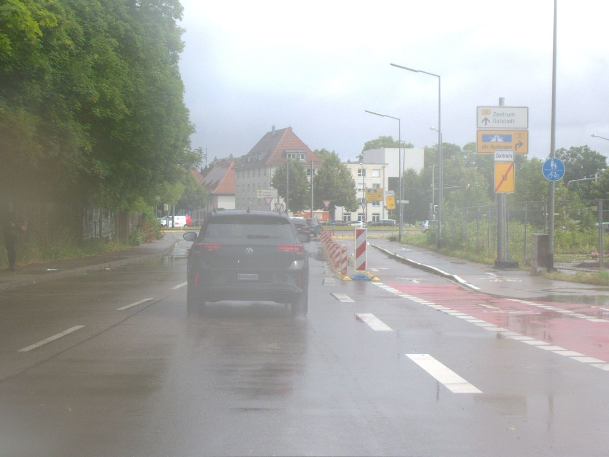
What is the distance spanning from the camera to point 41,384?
11.5m

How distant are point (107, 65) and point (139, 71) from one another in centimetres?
760

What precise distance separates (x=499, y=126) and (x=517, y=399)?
8385 mm

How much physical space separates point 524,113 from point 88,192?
16473mm

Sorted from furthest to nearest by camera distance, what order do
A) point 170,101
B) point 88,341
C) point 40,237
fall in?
point 170,101 > point 40,237 > point 88,341

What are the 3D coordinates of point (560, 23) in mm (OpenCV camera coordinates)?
(7691, -6097, 39096)

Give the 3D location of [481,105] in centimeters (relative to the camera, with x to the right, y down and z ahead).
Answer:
(543, -373, 3992)

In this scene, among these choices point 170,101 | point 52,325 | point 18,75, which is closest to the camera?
point 52,325

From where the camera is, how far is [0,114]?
27.6 m

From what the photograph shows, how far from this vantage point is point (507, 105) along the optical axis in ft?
131

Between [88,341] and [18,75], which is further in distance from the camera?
[18,75]

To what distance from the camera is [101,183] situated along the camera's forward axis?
46.9m

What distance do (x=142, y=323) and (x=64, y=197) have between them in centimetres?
3747

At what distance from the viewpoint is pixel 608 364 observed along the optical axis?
43.4ft

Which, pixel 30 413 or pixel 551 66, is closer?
pixel 30 413

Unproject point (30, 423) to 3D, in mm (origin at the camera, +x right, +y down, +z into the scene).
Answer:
(-1975, 1392, 9402)

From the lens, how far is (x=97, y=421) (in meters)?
9.31

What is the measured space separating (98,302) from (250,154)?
2890 millimetres

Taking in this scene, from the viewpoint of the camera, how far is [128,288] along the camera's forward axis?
1793cm

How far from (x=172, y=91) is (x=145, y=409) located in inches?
1513

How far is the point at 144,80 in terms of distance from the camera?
47.7m

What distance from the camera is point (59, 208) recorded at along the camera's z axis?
45476 mm

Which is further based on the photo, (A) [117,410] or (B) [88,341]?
(B) [88,341]
